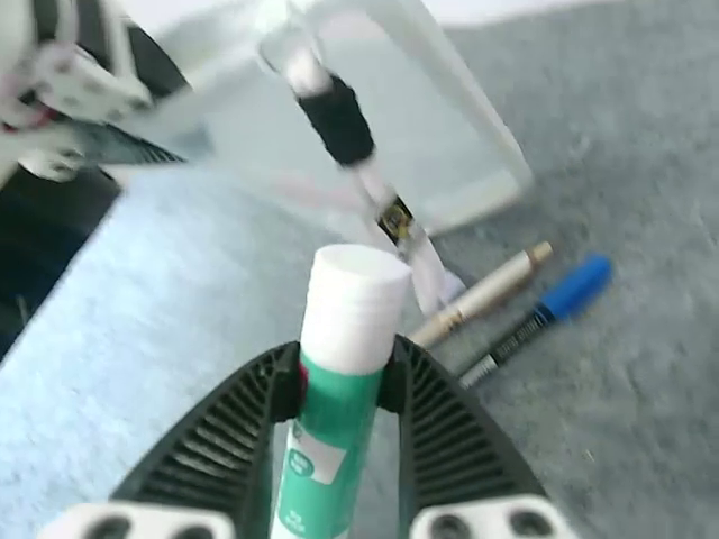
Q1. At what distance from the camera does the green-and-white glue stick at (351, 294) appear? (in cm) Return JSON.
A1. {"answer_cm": 11.5}

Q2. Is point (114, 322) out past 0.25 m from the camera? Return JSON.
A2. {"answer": true}

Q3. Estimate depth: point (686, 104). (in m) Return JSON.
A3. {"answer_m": 0.330}

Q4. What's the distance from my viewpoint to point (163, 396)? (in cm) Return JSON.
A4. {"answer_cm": 40.9}

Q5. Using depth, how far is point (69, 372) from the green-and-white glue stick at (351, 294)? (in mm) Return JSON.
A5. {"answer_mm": 490}

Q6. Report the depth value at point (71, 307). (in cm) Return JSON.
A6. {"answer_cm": 56.9}

